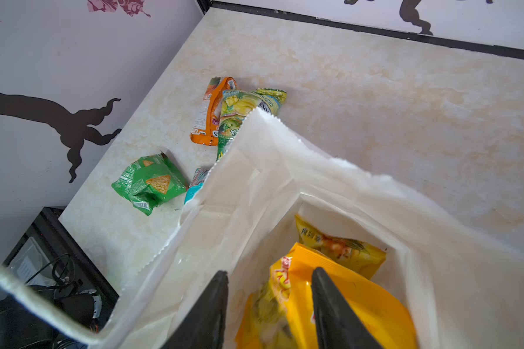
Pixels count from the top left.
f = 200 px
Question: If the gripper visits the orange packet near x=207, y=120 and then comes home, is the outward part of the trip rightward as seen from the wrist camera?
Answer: no

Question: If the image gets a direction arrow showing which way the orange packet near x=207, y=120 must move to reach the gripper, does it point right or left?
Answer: right

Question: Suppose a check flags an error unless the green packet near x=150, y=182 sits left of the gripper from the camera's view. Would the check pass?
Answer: yes

